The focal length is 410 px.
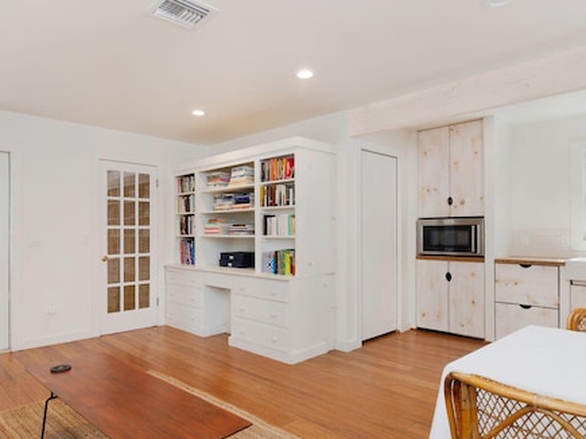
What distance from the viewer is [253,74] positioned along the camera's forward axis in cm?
324

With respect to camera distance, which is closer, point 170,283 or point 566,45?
point 566,45

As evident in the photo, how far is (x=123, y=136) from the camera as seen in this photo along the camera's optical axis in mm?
5007

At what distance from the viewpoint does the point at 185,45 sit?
2725mm

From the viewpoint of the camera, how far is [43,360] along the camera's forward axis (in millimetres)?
3765

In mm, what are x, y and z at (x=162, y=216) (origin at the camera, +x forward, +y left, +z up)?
(5326, 1690, 33)

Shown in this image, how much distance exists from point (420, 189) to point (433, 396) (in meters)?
2.71

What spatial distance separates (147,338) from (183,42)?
127 inches

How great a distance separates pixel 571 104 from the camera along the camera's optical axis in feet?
13.3

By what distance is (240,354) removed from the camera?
397 centimetres

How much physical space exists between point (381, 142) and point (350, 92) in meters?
1.04

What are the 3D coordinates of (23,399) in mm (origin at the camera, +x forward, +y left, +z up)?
(2896, 1957, -1309)

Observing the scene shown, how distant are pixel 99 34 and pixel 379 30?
5.55 feet

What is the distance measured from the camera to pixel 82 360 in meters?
2.62

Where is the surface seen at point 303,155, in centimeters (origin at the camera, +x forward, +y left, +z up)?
(395, -10, 60)

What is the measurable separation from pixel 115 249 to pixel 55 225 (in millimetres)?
694

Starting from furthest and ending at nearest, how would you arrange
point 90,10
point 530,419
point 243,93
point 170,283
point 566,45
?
point 170,283 → point 243,93 → point 566,45 → point 90,10 → point 530,419

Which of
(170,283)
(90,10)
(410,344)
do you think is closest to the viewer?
(90,10)

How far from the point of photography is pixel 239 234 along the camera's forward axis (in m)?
4.59

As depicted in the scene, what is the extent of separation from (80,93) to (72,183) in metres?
1.30

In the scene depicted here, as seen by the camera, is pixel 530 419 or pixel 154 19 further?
pixel 154 19

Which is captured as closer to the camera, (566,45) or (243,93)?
(566,45)

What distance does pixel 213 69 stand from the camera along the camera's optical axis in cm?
313
